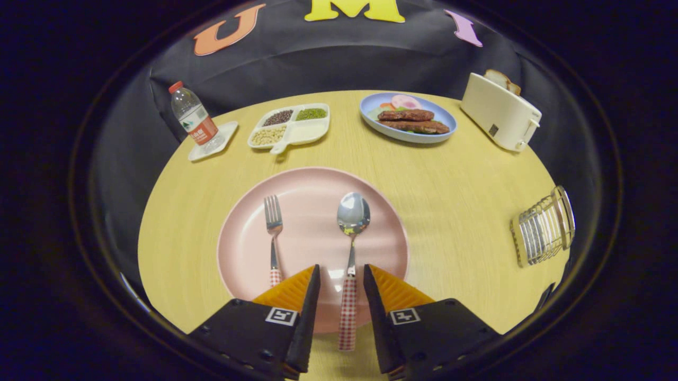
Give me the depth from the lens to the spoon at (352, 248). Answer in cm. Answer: 16.8
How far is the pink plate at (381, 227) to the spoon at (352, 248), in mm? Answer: 40
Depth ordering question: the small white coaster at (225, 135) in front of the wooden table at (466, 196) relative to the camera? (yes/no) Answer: No
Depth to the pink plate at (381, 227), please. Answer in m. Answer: 0.176
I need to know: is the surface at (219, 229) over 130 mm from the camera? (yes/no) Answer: Yes
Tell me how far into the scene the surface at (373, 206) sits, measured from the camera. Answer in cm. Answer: 18.6
